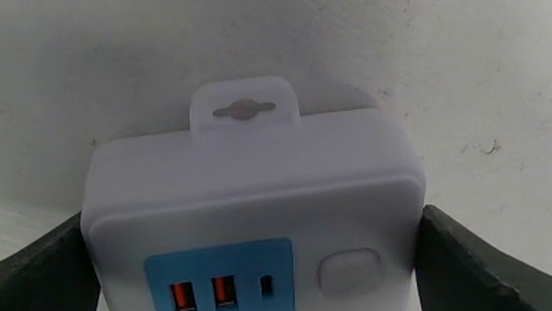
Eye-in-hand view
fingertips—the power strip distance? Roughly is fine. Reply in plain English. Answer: The distance from the fingertips to the power strip is 25 millimetres.
